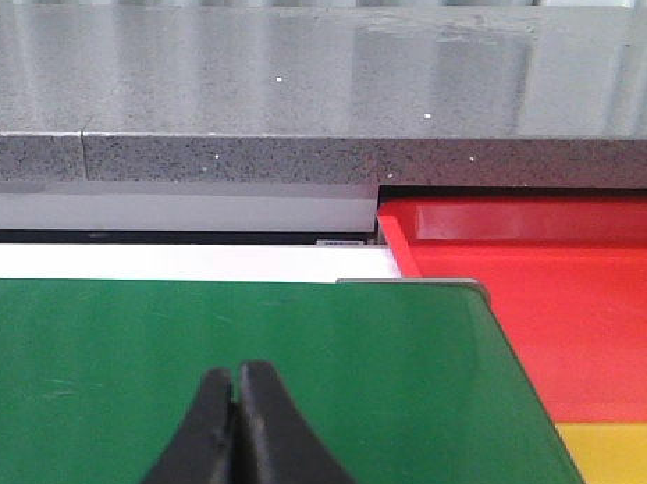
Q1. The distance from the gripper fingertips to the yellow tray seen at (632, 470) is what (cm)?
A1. 29

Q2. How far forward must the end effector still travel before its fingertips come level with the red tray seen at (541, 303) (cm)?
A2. 32

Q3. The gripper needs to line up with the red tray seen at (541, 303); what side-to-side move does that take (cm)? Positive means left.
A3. -20

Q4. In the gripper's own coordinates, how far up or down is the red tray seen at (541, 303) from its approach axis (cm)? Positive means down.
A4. 14

